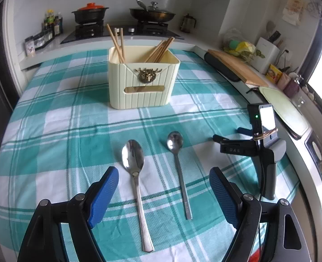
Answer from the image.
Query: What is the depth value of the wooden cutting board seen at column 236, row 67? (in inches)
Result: Depth: 21.0 in.
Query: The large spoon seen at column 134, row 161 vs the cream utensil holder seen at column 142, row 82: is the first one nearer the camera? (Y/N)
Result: Y
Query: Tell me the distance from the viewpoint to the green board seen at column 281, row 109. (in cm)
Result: Depth: 40.3 cm.
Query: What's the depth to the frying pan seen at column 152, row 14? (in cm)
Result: 62.8 cm, roughly.
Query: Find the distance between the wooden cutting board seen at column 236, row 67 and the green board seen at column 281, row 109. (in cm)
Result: About 28.2 cm.
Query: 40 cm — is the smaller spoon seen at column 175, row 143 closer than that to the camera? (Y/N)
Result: Y
